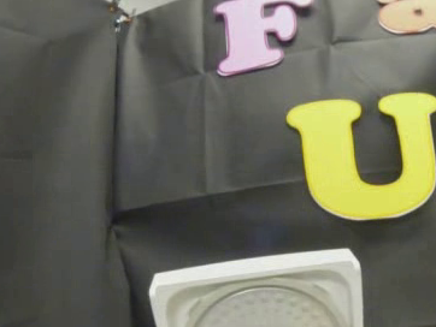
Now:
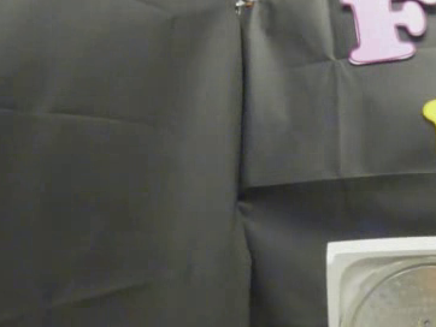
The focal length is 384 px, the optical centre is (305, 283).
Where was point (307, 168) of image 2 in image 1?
[175, 186]
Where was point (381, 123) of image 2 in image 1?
[247, 134]
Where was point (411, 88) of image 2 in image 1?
[278, 95]
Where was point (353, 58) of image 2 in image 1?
[221, 69]
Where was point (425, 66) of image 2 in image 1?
[293, 71]
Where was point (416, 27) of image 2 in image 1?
[285, 31]
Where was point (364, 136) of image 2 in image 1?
[229, 149]
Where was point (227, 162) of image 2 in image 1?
[98, 188]
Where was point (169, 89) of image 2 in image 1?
[38, 118]
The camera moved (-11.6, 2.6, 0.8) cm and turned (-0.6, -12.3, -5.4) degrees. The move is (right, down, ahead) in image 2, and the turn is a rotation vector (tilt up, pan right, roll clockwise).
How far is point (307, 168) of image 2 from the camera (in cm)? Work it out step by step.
Same point in image 1: (175, 186)
Lens distortion: too large to triangulate
Depth by eye ≈ 102.7 cm
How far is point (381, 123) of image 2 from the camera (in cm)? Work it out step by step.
Same point in image 1: (247, 134)
Lens distortion: too large to triangulate
Depth by eye ≈ 93.2 cm
